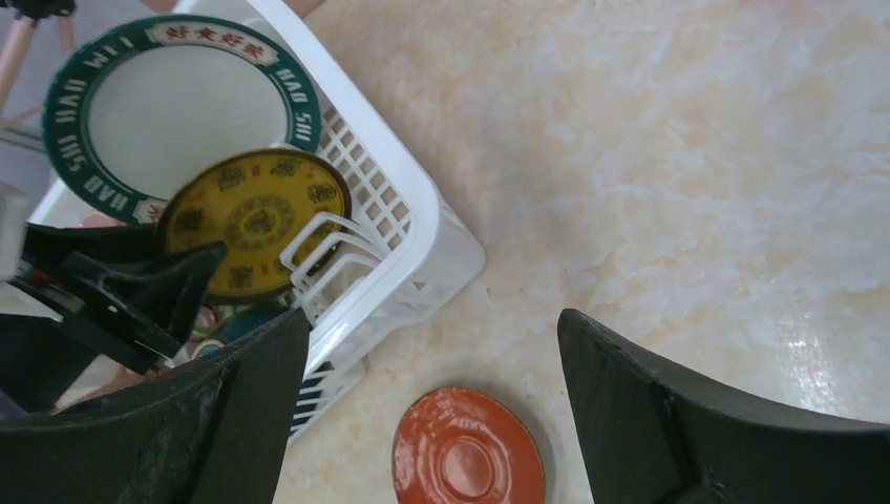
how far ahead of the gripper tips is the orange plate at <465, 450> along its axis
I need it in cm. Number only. 2.2
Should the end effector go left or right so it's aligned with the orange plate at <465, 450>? right
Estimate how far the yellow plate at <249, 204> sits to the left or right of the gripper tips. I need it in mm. 149 left
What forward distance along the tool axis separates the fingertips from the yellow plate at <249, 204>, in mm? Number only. 179
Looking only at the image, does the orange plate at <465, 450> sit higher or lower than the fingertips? lower
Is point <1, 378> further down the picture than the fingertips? yes
